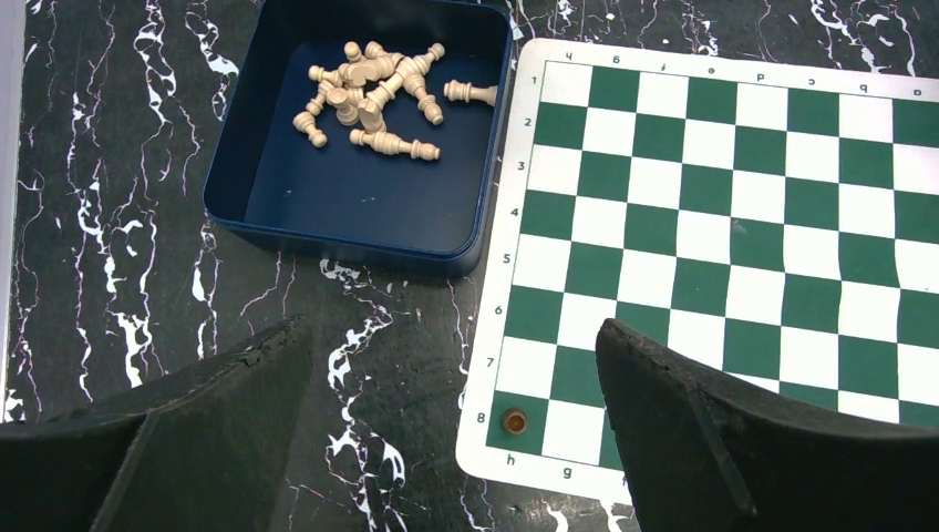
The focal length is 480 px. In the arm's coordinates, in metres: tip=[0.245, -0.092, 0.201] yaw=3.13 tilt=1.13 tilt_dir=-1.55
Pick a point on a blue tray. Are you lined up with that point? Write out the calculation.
Blue tray: at (340, 202)
Going straight down, the gripper lands at: (471, 363)
Offset right in the image ~ -0.098 m
Offset up in the image ~ 0.119 m
Image right, in the arm's axes = (cos(yaw), sin(yaw)) = (cos(3.13), sin(3.13)) = (-1.000, 0.012)
Image up, in the arm's axes = (-sin(yaw), cos(yaw)) = (-0.012, -1.000)
Move = offset right * image right + offset up * image up = -0.098 * (-1.000, 0.012) + 0.119 * (-0.012, -1.000) = (0.097, -0.120) m
New position = tip + move = (0.245, -0.092) + (0.097, -0.120) = (0.342, -0.212) m
Length of the move = sqrt(0.097**2 + (-0.120)**2) = 0.154 m
Lined up (within 0.02 m)? 0.154 >= 0.02, so no
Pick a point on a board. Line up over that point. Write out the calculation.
Board: at (715, 216)
Going straight down, the gripper lands at: (471, 363)
Offset right in the image ~ 0.176 m
Offset up in the image ~ 0.103 m
Image right, in the arm's axes = (cos(yaw), sin(yaw)) = (cos(3.13), sin(3.13)) = (-1.000, 0.012)
Image up, in the arm's axes = (-sin(yaw), cos(yaw)) = (-0.012, -1.000)
Move = offset right * image right + offset up * image up = 0.176 * (-1.000, 0.012) + 0.103 * (-0.012, -1.000) = (-0.177, -0.101) m
New position = tip + move = (0.245, -0.092) + (-0.177, -0.101) = (0.068, -0.193) m
Length of the move = sqrt((-0.177)**2 + (-0.101)**2) = 0.204 m
Already lined up (within 0.02 m)? 0.204 >= 0.02, so no
